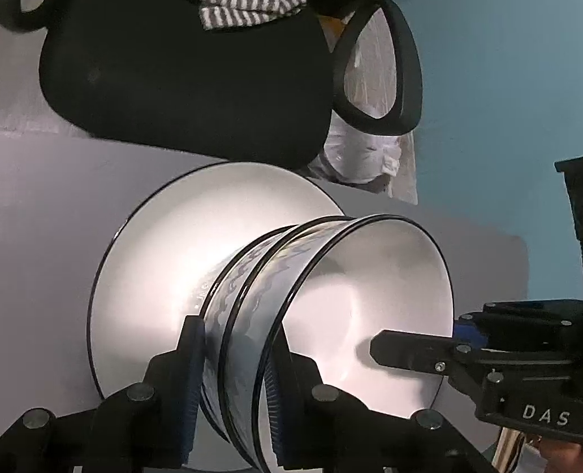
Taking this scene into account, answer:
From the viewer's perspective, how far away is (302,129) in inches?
20.80

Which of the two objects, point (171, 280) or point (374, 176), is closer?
point (171, 280)

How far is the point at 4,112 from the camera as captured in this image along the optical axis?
60.8cm

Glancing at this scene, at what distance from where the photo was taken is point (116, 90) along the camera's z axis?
0.374 m

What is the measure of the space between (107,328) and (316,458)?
0.104 m

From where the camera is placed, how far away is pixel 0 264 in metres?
0.142

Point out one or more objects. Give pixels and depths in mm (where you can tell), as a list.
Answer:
- black office chair [189, 82]: 429 mm
- blue wall [544, 54]
- white black-rimmed plate [166, 263]: 149 mm

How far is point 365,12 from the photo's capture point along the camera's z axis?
1.669ft

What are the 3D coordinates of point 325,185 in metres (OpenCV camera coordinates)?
(0.028, -0.040, 0.270)

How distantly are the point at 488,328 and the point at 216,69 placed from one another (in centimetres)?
46.1

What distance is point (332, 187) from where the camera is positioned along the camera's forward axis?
0.896ft

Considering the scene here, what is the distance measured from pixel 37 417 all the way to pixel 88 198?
0.146 m

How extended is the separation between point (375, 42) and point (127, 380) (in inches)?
40.05

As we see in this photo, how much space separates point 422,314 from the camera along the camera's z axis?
152 mm

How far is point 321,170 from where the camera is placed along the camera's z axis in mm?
804

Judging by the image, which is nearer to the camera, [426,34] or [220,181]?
[220,181]

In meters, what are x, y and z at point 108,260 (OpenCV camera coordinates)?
(-0.075, 0.010, 0.129)

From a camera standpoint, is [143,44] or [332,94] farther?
[332,94]
